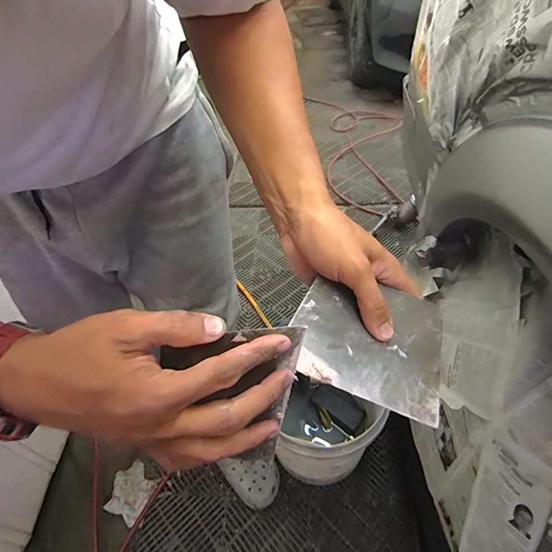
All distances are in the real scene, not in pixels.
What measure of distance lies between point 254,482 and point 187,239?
25.62 inches

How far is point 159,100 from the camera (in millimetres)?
452

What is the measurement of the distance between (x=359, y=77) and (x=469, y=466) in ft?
8.447

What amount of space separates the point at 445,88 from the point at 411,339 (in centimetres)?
49.5

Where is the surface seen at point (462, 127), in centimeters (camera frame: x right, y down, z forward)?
(30.2, -24.0, 59.0)

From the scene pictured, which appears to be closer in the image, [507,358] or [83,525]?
[507,358]

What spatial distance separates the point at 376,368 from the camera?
0.975 ft

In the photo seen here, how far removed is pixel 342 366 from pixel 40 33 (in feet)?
0.925

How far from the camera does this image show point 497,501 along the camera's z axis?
0.451 m

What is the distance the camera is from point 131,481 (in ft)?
3.136

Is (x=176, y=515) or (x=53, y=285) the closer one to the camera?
(x=53, y=285)

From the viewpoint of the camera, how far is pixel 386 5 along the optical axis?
2.211 m

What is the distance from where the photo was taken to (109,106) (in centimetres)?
37.3

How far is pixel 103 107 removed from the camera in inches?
14.41

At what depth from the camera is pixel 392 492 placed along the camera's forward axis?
0.896 m

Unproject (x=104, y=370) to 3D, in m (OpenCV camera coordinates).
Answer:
(-0.103, 0.057, 0.217)

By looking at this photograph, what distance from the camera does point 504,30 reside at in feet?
1.412

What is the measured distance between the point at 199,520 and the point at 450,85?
1.061 m

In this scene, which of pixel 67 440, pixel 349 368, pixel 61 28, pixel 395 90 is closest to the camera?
pixel 61 28

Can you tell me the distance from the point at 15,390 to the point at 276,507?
851 millimetres

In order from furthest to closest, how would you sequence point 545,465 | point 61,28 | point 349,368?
point 545,465 → point 349,368 → point 61,28

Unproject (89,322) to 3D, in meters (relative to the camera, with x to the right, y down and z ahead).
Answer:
(-0.118, 0.029, 0.231)

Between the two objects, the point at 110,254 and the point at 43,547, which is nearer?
the point at 110,254
